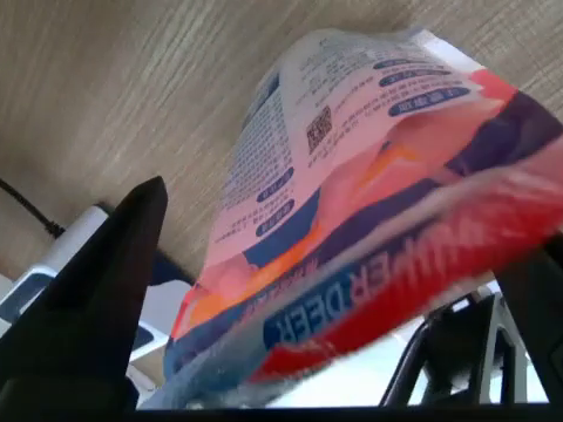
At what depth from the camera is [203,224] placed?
0.259 m

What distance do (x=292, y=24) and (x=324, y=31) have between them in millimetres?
16

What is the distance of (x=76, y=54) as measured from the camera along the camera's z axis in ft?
0.699

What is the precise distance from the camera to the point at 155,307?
268mm

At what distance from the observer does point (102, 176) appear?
0.259 m

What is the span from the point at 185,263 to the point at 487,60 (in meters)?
0.226

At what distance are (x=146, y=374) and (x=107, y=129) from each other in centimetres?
26.6

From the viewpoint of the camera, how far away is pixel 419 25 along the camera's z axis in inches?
6.49

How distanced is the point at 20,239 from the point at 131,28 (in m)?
0.223

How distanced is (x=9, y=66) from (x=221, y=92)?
13.6cm

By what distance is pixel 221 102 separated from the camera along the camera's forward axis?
207 mm

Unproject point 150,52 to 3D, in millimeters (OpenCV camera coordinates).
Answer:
(-69, -84, 202)

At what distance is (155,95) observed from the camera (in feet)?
0.706

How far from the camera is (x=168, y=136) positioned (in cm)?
22.8

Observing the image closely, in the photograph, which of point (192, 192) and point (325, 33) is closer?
point (325, 33)

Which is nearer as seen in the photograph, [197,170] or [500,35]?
[500,35]

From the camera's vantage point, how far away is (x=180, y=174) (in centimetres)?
24.0

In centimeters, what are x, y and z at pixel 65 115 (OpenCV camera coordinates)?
(-13.6, -6.0, 23.9)

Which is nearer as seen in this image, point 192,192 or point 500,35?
point 500,35

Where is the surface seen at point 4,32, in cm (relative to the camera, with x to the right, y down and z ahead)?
(-15.8, -10.2, 21.7)

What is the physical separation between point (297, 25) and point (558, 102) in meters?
0.122
